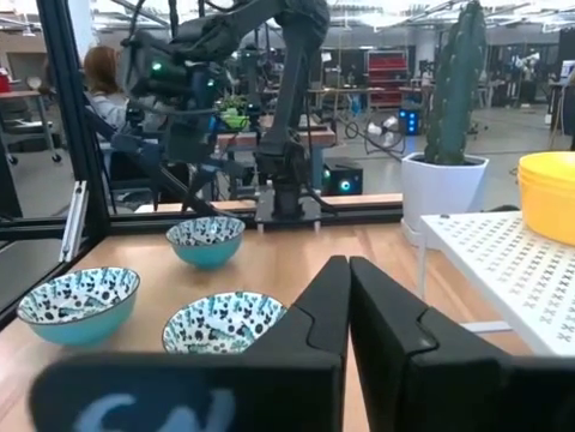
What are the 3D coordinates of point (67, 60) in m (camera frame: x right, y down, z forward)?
(-0.380, -0.269, 0.699)

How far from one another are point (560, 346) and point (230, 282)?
478 millimetres

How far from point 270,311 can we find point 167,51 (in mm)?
341

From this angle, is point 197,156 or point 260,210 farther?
point 260,210

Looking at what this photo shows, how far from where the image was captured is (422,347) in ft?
0.194

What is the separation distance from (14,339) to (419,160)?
0.654 metres

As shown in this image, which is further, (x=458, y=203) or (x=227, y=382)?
(x=458, y=203)

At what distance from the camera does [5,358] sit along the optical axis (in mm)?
464

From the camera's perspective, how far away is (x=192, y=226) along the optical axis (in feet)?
2.314

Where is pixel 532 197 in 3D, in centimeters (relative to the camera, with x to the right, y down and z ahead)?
(23.0, -1.7, 35.2)

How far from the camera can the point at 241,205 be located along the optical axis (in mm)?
900

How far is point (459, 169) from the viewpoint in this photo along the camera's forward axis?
0.600 m

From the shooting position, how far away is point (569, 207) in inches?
12.65

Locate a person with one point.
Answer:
(102, 72)

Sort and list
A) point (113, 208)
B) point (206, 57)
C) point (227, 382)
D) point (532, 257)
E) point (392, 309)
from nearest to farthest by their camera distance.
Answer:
point (227, 382) → point (392, 309) → point (532, 257) → point (206, 57) → point (113, 208)

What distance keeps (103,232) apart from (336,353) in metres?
0.859

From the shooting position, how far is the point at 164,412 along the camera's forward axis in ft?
0.125

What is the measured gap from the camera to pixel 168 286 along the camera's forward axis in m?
0.619
